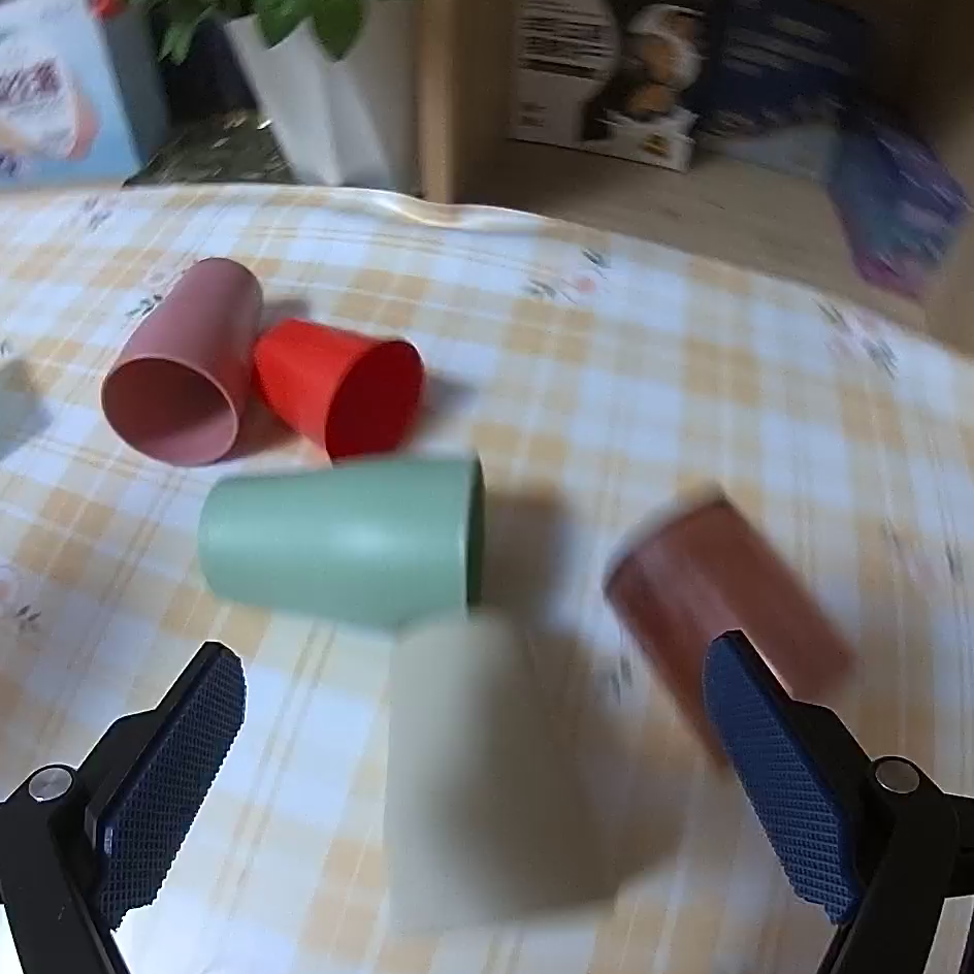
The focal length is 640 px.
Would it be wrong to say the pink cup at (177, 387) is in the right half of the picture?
yes
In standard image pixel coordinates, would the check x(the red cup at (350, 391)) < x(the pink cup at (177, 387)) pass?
no
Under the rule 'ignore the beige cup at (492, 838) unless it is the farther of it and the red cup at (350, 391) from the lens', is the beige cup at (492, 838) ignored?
yes
